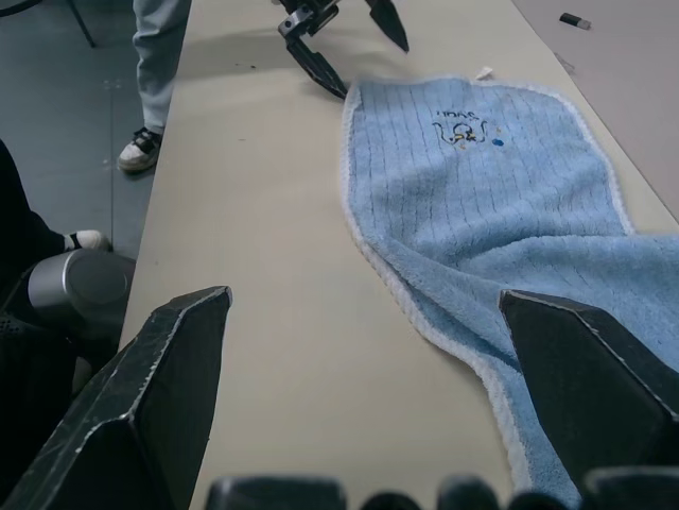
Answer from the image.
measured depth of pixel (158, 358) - 6 cm
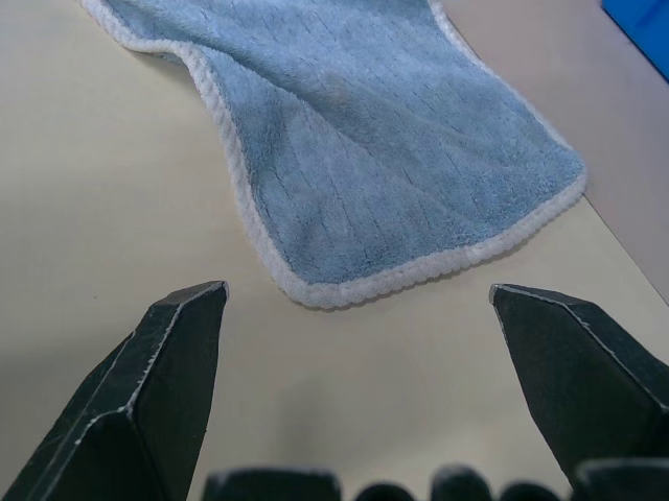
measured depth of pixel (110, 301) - 15 cm
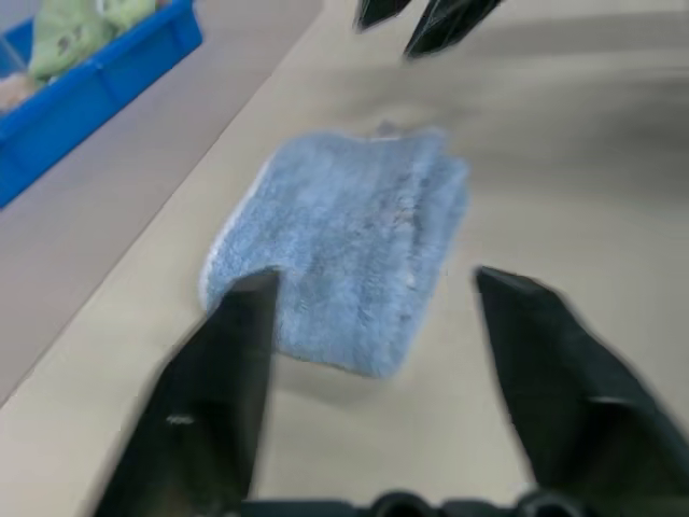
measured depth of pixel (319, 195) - 26 cm
